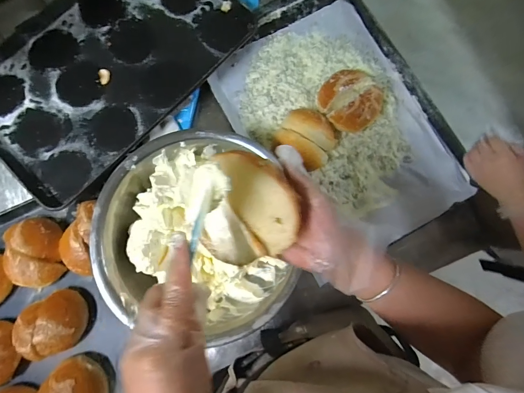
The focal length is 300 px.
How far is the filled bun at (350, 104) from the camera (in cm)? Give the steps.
Edges: (317, 100), (384, 100)
True span: about 13.8 cm
Span in pixels = 384 - 317 = 67 px
Depth = focal length * true span / span in pixels = 300 * 13.8 / 67 = 61.8 cm
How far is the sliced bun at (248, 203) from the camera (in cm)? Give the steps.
Edges: (242, 151), (242, 265)
True span: about 12.2 cm
Span in pixels = 265 - 151 = 114 px
Depth = focal length * true span / span in pixels = 300 * 12.2 / 114 = 32.1 cm
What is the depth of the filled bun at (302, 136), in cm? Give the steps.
Edges: (283, 120), (327, 159)
True span: about 12.1 cm
Span in pixels = sqrt((327 - 283)^2 + (159 - 120)^2) = 59 px
Depth = focal length * true span / span in pixels = 300 * 12.1 / 59 = 61.5 cm
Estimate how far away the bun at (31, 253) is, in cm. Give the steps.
Edges: (35, 217), (35, 288)
True span: about 14.3 cm
Span in pixels = 288 - 217 = 71 px
Depth = focal length * true span / span in pixels = 300 * 14.3 / 71 = 60.4 cm
